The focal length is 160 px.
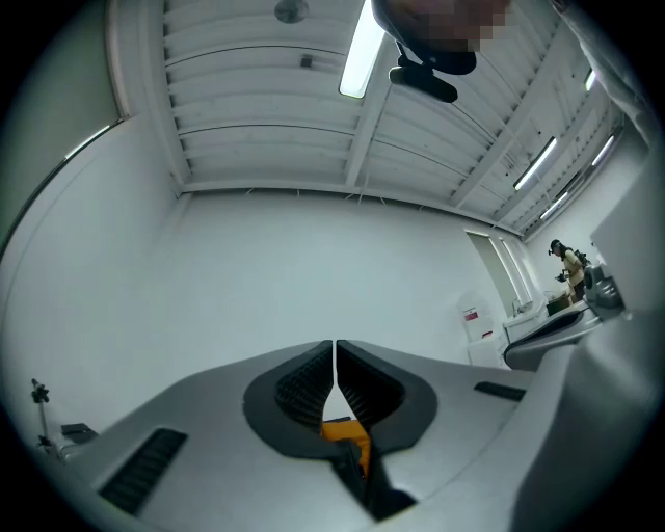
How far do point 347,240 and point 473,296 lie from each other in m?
1.297

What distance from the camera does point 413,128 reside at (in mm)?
1194

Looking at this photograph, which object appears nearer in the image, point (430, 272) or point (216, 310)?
point (216, 310)

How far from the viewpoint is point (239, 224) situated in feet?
4.173

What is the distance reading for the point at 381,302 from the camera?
118.3 cm

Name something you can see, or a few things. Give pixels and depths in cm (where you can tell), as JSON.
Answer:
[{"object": "long light", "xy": [356, 57]}, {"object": "plain white wall", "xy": [312, 269], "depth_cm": 120.6}, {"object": "white ribbed ceiling", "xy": [240, 94]}]

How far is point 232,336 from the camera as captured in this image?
2.760ft

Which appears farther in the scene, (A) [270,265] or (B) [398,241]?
(B) [398,241]

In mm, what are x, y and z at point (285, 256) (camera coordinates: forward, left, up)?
(1216, 385, 79)

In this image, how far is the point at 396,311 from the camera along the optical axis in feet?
3.838

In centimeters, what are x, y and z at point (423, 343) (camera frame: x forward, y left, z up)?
(107.0, -71.2, -61.5)

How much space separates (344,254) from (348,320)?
1.857 ft

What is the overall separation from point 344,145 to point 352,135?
13.3 centimetres

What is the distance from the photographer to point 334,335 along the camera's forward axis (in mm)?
988

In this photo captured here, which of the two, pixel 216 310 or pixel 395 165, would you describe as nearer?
pixel 216 310

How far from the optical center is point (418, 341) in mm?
1073

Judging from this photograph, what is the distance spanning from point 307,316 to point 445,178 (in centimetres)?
244.7

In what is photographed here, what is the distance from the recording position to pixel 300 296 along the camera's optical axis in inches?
42.42
